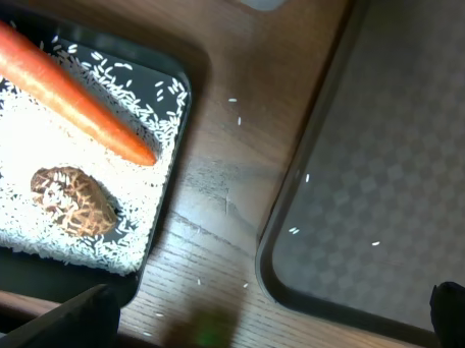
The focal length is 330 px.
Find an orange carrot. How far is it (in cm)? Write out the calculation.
Position in the image: (4, 50)
Edge pixels: (47, 106), (69, 75)
Apparent span = sqrt((69 - 47)**2 + (106 - 75)**2) = 38 px
Actual span ~ 2.6 cm
Distance = focal length * actual span / apparent span = 330 * 2.6 / 38 = 22.6 cm
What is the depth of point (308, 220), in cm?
28.1
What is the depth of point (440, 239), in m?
0.30
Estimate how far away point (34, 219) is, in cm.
25.4
